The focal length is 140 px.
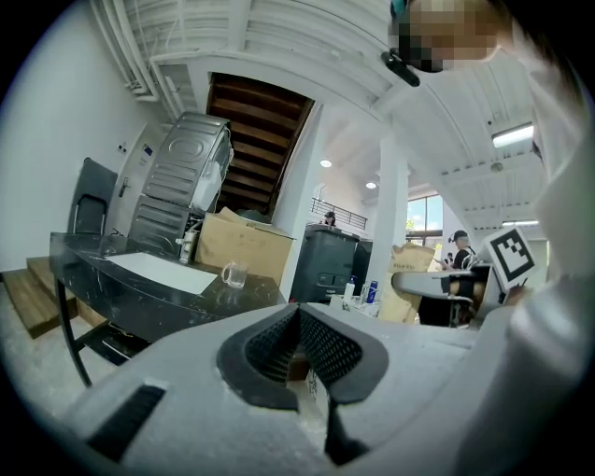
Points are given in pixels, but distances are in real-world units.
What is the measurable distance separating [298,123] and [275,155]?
1.922 ft

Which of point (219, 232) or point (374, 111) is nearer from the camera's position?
point (219, 232)

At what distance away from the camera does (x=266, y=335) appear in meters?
0.07

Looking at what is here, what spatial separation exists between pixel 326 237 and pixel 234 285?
95.1cm

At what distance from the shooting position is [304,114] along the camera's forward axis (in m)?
1.42

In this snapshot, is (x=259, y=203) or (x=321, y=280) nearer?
(x=321, y=280)

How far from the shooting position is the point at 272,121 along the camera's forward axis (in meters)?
1.49

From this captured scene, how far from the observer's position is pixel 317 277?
1.23m

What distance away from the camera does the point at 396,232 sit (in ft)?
3.80

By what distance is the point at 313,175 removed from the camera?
1147 mm

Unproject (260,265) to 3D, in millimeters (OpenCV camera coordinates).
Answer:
(-217, 161, 801)

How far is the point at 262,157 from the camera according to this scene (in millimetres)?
1897

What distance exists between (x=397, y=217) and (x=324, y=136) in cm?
105.5

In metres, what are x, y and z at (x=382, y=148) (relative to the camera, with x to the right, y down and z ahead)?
(1.075, -1.123, 1.439)

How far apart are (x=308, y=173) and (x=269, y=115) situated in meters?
1.18

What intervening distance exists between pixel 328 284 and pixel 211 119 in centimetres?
183.3

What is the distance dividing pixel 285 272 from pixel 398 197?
1276 mm

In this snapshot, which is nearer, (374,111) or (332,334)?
(332,334)

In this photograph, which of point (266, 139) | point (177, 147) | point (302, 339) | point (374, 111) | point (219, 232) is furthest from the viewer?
point (266, 139)

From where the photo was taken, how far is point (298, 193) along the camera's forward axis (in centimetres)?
123.2

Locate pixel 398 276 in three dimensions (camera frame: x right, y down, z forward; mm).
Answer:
(140, 55, 169)

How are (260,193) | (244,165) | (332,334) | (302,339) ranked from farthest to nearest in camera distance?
(260,193) → (244,165) → (302,339) → (332,334)

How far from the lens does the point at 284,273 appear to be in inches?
41.77
